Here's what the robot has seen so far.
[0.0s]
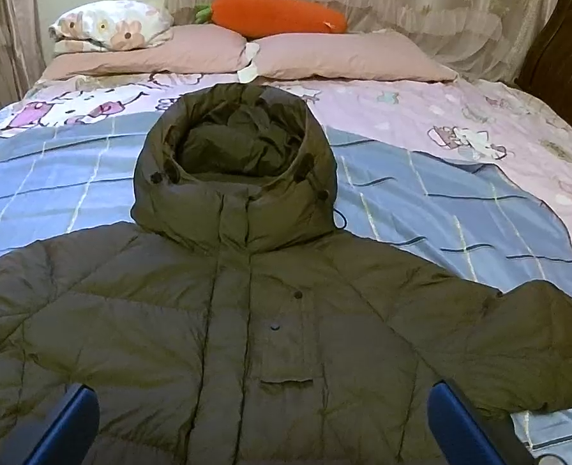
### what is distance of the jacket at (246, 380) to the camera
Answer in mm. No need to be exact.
~370 mm

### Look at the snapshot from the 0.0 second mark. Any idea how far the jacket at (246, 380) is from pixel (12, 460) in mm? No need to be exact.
~329 mm

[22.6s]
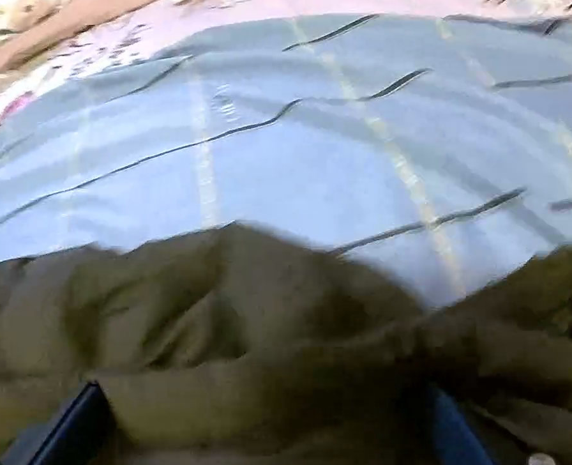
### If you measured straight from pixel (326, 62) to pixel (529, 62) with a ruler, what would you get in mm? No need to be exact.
~232 mm

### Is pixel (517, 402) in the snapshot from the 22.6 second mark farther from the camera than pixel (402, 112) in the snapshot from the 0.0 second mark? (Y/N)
N

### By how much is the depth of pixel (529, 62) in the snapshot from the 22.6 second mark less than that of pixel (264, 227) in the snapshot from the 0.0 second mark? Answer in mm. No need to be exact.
151 mm

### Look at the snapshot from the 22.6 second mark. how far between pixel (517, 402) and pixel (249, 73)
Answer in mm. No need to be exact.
~422 mm

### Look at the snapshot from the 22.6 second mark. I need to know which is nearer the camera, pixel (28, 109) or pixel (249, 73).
pixel (249, 73)

